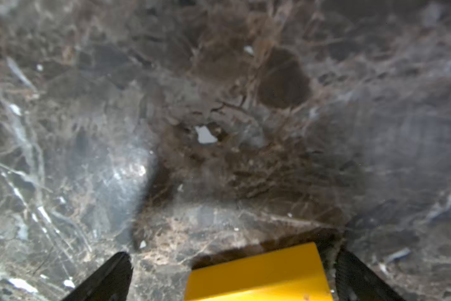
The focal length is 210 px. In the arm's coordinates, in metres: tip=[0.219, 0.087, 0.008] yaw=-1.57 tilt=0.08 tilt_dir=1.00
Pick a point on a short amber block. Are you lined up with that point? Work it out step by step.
Short amber block: at (261, 287)
Going straight down, the gripper lands at: (231, 260)
Gap right in the image: about 0.013 m
Gap up in the image: about 0.000 m
Image right, in the arm's axes = (cos(yaw), sin(yaw)) = (cos(-1.57), sin(-1.57)) = (0.001, -1.000)
Image up, in the arm's axes = (-sin(yaw), cos(yaw)) = (1.000, 0.001)
Move = gap right * image right + gap up * image up = 0.013 * (0.001, -1.000) + 0.000 * (1.000, 0.001) = (0.000, -0.013) m
Target = tip + move = (0.219, 0.087) + (0.000, -0.013) = (0.219, 0.074) m
Distance to move = sqrt(0.000^2 + (-0.013)^2) = 0.013 m
Lined up (within 0.02 m)? 0.013 < 0.02, so yes
